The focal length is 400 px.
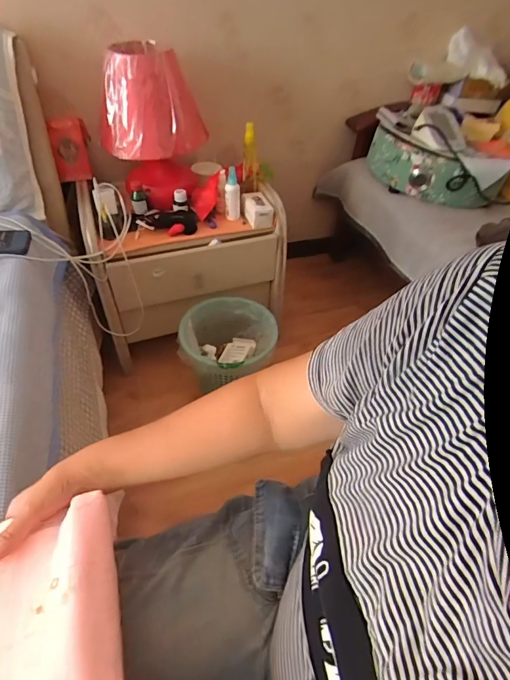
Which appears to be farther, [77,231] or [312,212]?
[312,212]

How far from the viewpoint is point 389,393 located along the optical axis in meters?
0.298

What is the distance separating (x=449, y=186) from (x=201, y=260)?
69.1cm

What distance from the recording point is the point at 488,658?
21.4 cm

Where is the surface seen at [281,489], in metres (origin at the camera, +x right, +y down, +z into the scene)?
(0.033, 0.189, 0.521)

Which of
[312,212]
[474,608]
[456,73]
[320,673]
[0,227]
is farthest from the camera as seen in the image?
[312,212]

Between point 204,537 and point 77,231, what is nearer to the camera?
point 204,537

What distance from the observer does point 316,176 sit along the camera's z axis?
1500 mm

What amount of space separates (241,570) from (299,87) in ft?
4.631

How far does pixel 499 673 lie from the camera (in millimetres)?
207

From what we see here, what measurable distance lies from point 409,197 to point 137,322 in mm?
835

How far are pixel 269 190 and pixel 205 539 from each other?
2.862 feet

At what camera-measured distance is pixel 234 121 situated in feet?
5.119

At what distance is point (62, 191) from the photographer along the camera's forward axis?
43.88 inches

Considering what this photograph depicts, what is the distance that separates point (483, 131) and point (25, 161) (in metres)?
1.232

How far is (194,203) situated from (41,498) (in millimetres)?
861

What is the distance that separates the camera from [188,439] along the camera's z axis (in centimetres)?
45.4

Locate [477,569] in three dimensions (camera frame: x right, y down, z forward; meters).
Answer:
(0.123, 0.126, 0.228)

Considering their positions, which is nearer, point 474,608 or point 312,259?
point 474,608

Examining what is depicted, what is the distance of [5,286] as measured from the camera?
727mm

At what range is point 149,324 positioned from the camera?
112.8 centimetres

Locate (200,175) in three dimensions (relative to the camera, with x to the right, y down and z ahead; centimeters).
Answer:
(-15.9, -48.1, 116.6)

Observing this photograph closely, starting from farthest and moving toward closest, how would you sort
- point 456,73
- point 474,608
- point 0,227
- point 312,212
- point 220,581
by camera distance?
point 312,212
point 456,73
point 0,227
point 220,581
point 474,608
